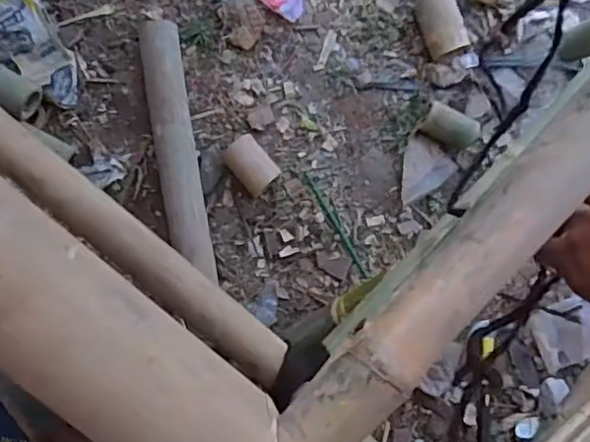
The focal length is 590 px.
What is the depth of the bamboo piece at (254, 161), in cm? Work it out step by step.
Endpoints: (231, 142), (268, 186)
Physical size ≈ 10.7 cm
Size in pixels = sqrt((268 - 231)^2 + (186 - 142)^2) = 57 px
Distance = focal length * physical size / size in pixels = 590 * 10.7 / 57 = 110.8 cm
